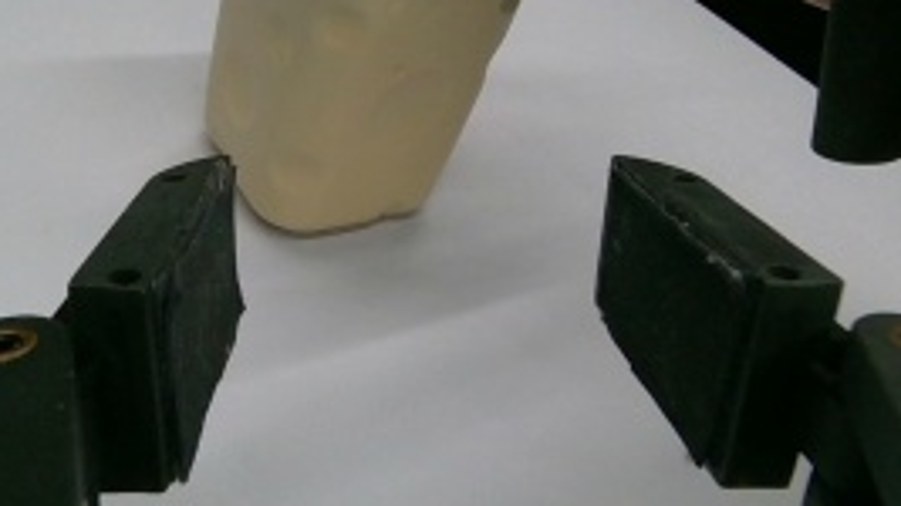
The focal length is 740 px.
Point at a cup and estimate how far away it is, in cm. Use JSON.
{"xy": [362, 25], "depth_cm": 21.8}
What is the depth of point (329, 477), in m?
0.215
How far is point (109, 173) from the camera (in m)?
0.281
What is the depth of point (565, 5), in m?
0.538
